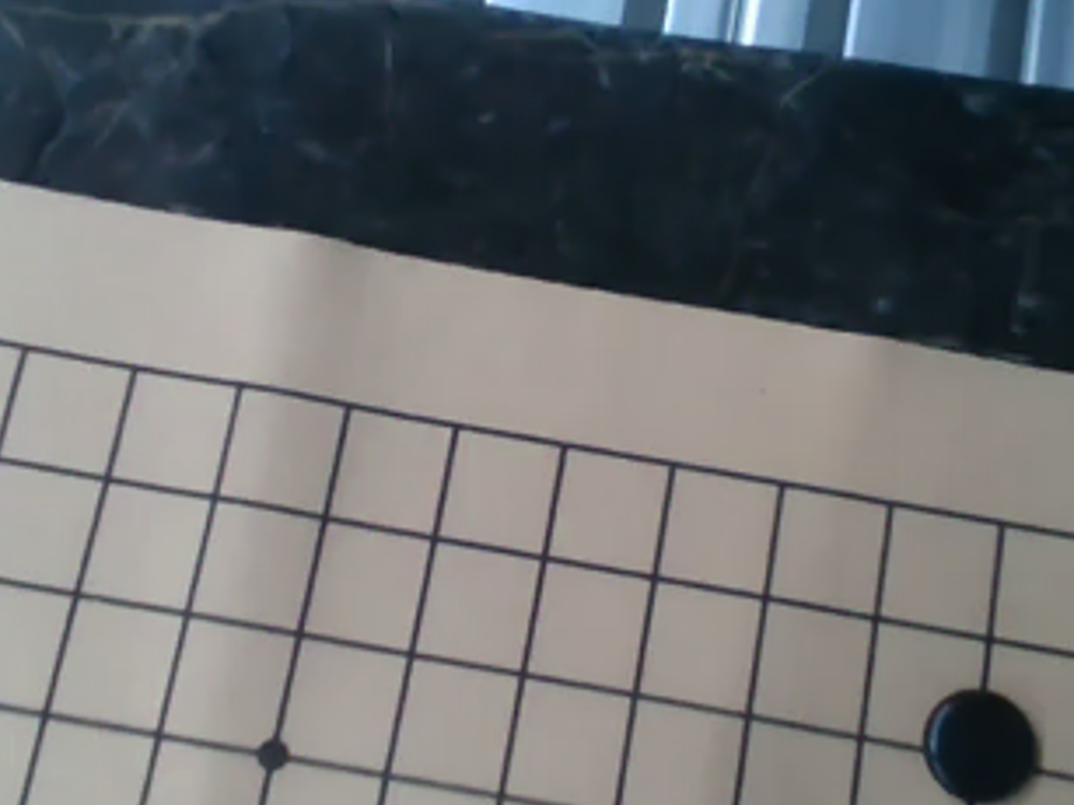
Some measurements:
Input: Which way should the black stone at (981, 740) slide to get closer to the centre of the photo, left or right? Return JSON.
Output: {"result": "left"}
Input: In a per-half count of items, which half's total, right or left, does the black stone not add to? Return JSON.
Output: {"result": "left"}
